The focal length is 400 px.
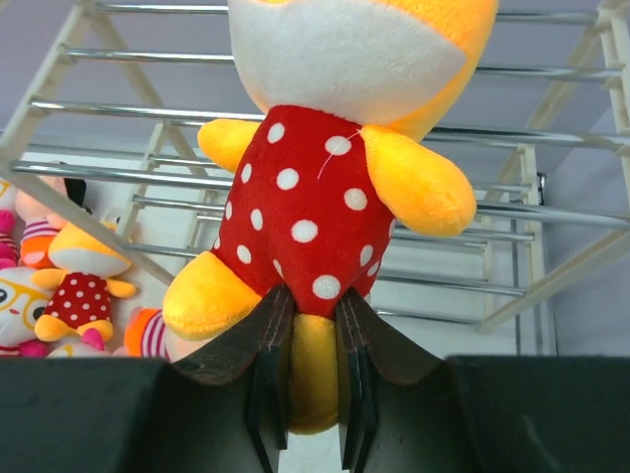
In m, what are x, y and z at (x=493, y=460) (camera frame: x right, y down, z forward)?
(0.013, 0.016, 0.028)

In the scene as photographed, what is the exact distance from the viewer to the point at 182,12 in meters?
0.346

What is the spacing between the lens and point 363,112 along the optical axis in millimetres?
128

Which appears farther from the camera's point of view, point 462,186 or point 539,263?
point 539,263

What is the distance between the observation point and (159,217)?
2.204ft

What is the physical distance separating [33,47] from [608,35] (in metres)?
0.681

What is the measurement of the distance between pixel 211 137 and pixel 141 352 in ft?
1.403

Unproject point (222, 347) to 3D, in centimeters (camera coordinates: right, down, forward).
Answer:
(-1.9, 2.3, 8.2)

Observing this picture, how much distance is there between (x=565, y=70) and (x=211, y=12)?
0.939 ft

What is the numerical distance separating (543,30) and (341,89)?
0.410m

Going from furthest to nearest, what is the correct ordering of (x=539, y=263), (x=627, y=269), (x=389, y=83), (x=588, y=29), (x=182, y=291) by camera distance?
(x=627, y=269), (x=539, y=263), (x=588, y=29), (x=182, y=291), (x=389, y=83)

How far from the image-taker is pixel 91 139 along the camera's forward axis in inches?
29.86

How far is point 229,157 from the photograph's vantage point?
6.99 inches

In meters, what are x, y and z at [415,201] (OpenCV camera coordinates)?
(0.028, -0.010, 0.111)

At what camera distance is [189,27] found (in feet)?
1.579

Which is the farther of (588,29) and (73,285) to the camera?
(73,285)

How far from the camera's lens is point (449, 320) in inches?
22.03

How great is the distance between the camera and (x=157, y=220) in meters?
0.670

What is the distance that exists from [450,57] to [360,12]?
30mm

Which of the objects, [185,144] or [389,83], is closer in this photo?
[389,83]

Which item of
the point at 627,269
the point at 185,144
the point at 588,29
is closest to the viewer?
the point at 588,29

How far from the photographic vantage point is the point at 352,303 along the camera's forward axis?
113 mm

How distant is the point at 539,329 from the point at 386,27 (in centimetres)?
57.3
